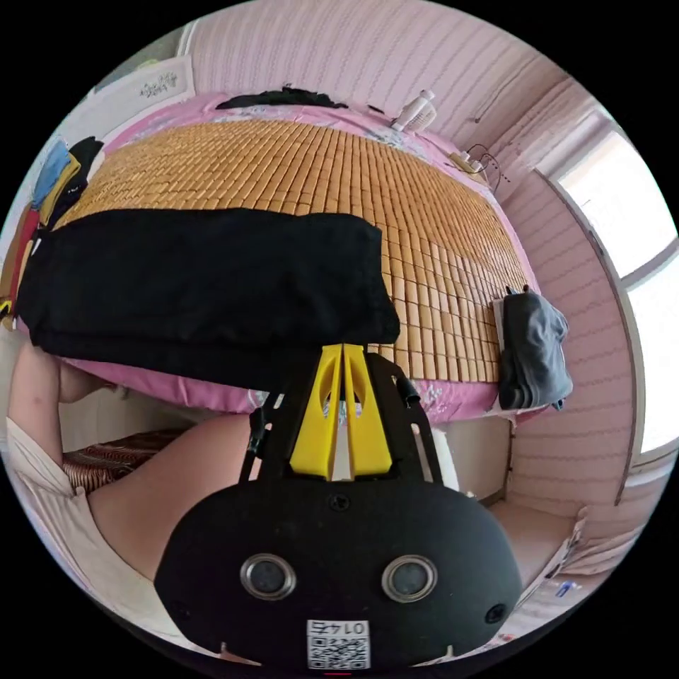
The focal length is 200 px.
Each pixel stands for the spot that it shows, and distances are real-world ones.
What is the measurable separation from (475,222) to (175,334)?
779 millimetres

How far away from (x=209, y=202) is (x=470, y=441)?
1.379 meters

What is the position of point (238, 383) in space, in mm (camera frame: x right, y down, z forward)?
(-118, 43, 209)

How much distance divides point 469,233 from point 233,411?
658mm

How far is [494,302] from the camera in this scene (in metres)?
0.351

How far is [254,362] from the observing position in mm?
214

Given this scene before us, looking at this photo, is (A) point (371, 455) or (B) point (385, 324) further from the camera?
(B) point (385, 324)

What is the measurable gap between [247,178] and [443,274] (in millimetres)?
436

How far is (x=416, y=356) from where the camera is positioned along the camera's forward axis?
270mm

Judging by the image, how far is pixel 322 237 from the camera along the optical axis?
10.27 inches

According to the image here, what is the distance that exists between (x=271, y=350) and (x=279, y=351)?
0.033ft

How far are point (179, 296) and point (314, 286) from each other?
178mm

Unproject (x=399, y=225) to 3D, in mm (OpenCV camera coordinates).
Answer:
(116, -238, 339)

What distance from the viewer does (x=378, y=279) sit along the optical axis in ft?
0.922

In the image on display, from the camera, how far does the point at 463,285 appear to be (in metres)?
0.346

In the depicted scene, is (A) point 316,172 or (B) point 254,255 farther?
(A) point 316,172

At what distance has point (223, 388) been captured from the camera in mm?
209

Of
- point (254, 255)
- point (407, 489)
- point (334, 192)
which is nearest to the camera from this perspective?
point (407, 489)

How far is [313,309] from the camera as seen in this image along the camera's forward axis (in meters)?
0.243

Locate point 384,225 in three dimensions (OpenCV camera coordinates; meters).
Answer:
(0.081, -0.223, 0.325)

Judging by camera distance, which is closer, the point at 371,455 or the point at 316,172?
the point at 371,455

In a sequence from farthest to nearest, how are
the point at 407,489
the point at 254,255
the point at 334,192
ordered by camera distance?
1. the point at 334,192
2. the point at 254,255
3. the point at 407,489

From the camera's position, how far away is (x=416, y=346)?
0.275m
